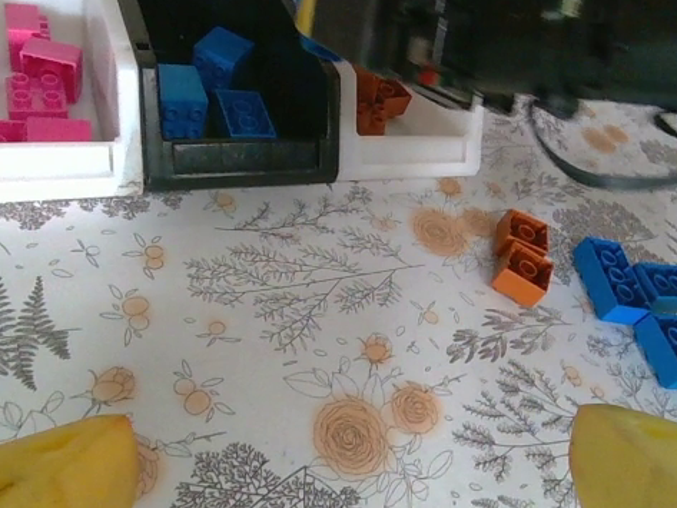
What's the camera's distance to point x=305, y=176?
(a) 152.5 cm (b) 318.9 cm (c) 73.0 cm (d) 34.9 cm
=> d
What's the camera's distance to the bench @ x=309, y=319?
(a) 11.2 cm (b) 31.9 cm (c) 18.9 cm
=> b
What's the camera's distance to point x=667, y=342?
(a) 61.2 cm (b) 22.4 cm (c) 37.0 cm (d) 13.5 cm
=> c
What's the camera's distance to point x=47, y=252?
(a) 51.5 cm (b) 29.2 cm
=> b
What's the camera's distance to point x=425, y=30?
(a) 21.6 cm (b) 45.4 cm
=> a
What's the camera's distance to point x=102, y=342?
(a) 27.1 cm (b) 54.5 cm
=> a
